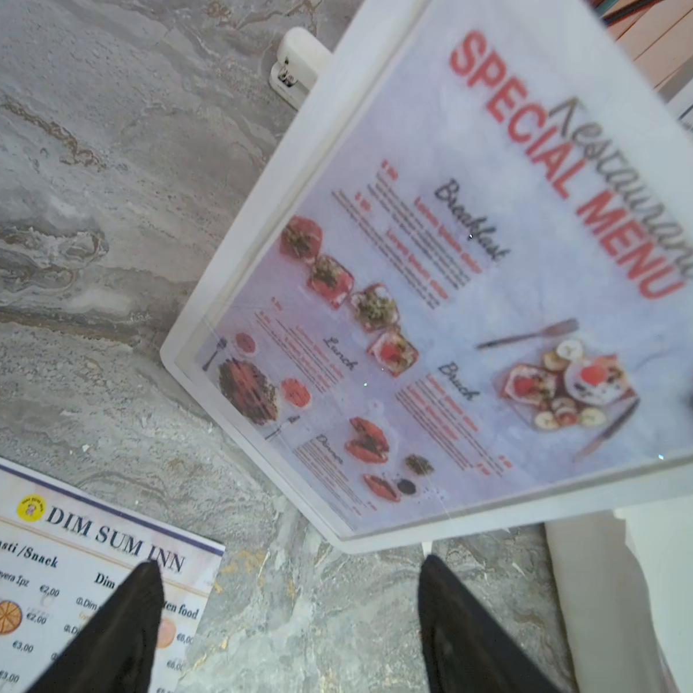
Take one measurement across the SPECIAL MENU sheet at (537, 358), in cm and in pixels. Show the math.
Actual size ≈ 16.1 cm
Opposite edges: (300, 108), (670, 497)
Size in the image = sqrt((670 - 300)^2 + (497 - 108)^2) = 537 px
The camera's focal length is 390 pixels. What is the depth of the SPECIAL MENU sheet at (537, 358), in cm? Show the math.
Distance = focal length * actual size / size in the image = 390 * 16.1 / 537 = 11.7 cm
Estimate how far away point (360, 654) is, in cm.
24.3
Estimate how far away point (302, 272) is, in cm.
15.5
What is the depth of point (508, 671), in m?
0.061
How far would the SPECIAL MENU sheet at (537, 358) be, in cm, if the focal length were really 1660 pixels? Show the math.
Distance = focal length * actual size / size in the image = 1660 * 16.1 / 537 = 49.8 cm
